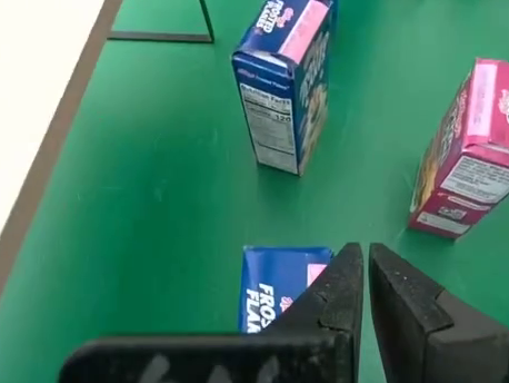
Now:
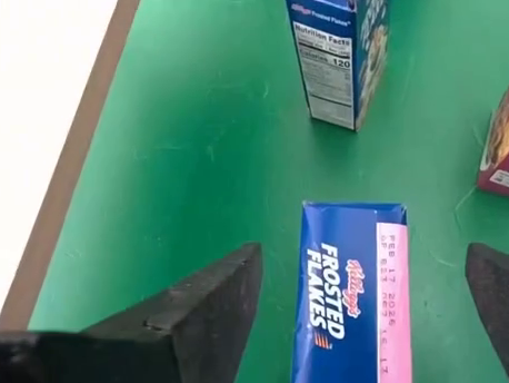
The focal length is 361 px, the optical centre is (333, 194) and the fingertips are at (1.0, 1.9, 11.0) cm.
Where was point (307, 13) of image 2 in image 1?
[251, 77]
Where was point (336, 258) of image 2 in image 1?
[272, 296]
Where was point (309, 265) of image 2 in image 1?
[248, 303]
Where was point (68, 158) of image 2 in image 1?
[21, 210]
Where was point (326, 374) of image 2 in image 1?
out of view
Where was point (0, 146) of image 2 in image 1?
out of view
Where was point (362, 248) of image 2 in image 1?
[295, 287]
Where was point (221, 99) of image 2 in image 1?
[171, 143]
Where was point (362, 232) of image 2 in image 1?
[295, 272]
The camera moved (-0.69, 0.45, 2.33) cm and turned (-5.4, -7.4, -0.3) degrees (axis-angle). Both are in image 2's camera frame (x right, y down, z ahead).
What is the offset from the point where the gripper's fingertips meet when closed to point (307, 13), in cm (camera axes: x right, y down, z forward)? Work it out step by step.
Same point in image 1: (251, 77)
Lens distortion: small
Corrected for the turn = (251, 77) rotated by (5.4, 7.4, 0.3) degrees = (298, 41)
Shift in y = 41 - 13 = 28 px
Pixels from centre = 41 - 194 = -153 px
Depth = (focal length * move down - pixels from centre * move ahead) / shift = (361 * 0.45 - (-153) * 2.33) / 28 = (162.45 - (-356.49)) / 28 = 518.94 / 28 = 18.5 cm
Right of the camera = (x - centre x) * depth / focal length = (307 - 333) * 18.5 / 361 = -1.3 cm
Down from the camera = (y - centre y) * depth / focal length = (13 - 194) * 18.5 / 361 = -9.3 cm
Offset = (right, down, depth) - fingertips = (-1.3, -9.3, 18.5) - (1.0, 1.9, 11.0) = (-2.3, -11.2, 7.5) cm
Would closing now pinch that exact spot? no
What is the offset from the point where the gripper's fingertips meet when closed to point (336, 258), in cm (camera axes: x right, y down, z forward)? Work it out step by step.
Same point in image 1: (272, 296)
Lens distortion: small
Corrected for the turn = (272, 296) rotated by (5.4, 7.4, 0.3) degrees = (320, 259)
Shift in x = 320 - 336 = -16 px
Pixels from centre = 320 - 333 = -13 px
Depth = (focal length * move right - pixels from centre * move ahead) / shift = (361 * (-0.69) - (-13) * 2.33) / (-16) = (-249.09 - (-30.29)) / (-16) = -218.8 / (-16) = 13.7 cm
Right of the camera = (x - centre x) * depth / focal length = (336 - 333) * 13.7 / 361 = 0.1 cm
Down from the camera = (y - centre y) * depth / focal length = (258 - 194) * 13.7 / 361 = 2.4 cm
Offset = (right, down, depth) - fingertips = (0.1, 2.4, 13.7) - (1.0, 1.9, 11.0) = (-0.9, 0.5, 2.7) cm
Would closing now pinch that exact spot? no
